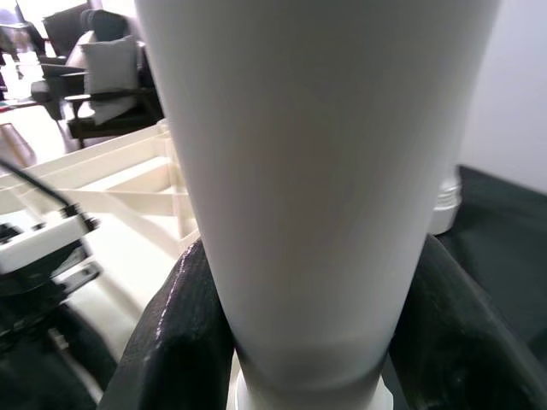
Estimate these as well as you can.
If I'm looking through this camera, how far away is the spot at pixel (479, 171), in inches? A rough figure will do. around 22 inches
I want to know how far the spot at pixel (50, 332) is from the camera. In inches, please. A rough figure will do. around 9 inches
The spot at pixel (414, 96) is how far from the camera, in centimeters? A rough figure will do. around 5 centimeters
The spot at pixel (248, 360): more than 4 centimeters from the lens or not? yes
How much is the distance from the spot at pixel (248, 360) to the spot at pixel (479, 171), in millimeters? around 610 millimeters
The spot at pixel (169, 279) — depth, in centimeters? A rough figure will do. around 7 centimeters
